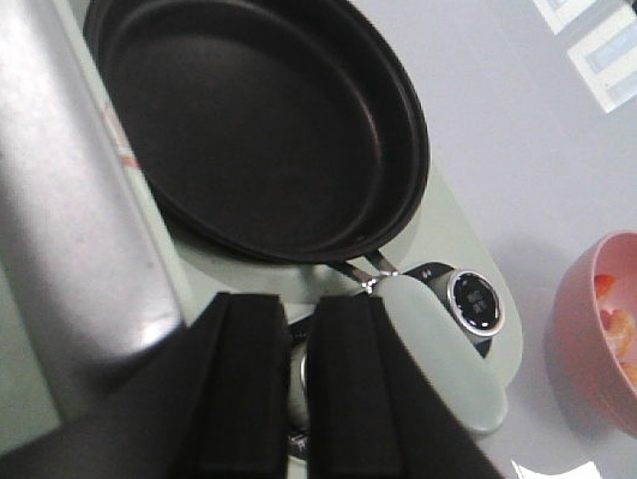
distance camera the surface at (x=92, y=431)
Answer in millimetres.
71
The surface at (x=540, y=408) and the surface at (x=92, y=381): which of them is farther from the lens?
surface at (x=540, y=408)
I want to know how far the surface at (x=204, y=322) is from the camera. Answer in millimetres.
101
